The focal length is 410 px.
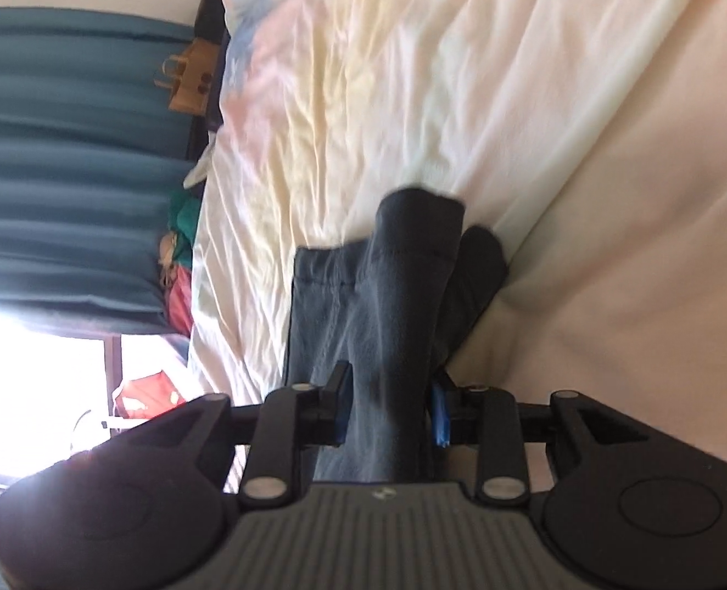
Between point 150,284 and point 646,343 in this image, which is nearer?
point 646,343

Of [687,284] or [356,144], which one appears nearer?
[687,284]

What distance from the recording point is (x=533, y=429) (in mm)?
88

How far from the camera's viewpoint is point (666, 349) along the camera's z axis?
4.04 inches

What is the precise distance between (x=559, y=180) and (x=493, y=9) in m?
0.11

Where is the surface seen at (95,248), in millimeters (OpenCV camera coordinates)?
(-1140, -181, 1462)

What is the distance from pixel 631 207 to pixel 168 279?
1630 millimetres

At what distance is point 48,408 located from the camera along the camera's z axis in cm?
153.1

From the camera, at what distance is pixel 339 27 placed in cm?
33.3

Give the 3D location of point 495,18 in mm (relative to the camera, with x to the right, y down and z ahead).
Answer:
(66, -141, 166)

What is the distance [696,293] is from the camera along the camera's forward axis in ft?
0.31

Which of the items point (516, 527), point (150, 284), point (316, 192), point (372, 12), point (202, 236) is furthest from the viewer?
point (150, 284)

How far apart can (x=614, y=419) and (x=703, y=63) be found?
115 millimetres

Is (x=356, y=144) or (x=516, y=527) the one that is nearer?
(x=516, y=527)

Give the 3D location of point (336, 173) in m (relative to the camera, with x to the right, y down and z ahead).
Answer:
(-0.024, -0.103, 0.337)

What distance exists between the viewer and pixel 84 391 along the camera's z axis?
163.4cm

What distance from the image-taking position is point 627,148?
114 mm

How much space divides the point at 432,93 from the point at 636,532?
0.757ft

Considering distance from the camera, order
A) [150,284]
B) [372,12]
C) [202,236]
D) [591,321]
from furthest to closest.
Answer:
[150,284], [202,236], [372,12], [591,321]

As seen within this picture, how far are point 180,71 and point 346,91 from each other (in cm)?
145.0

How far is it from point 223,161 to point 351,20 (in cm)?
42.8

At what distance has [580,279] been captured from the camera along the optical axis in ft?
0.44

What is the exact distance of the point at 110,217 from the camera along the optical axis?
1.49 meters
